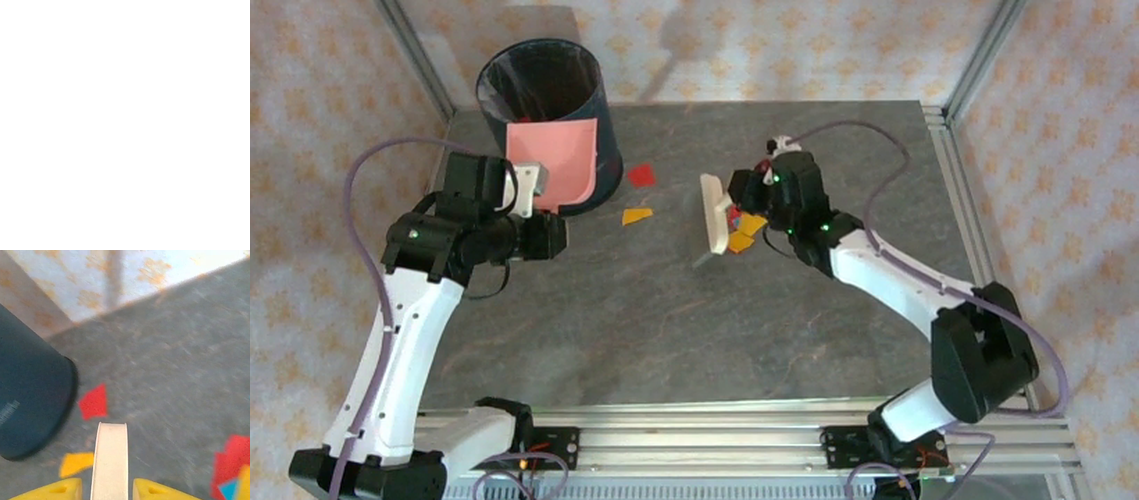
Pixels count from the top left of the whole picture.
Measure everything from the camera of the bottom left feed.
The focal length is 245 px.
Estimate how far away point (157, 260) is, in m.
0.400
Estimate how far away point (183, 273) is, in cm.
41.1
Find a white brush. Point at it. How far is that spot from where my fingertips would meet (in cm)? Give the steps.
Where the fingertips would meet: pixel (109, 489), depth ≈ 9.3 cm
White brush: pixel (111, 463), depth ≈ 14.9 cm
Forward = object depth − fingertip depth = 14.9 − 9.3 = 5.6 cm
Right of the fingertips ≈ 0.2 cm
Down from the fingertips ≈ 0.5 cm
Distance = √(forward² + right² + down²) = √(5.6² + 0.2² + 0.5²) = 5.6 cm
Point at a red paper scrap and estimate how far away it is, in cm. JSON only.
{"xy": [94, 402], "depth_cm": 40.5}
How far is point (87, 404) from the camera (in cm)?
41.0
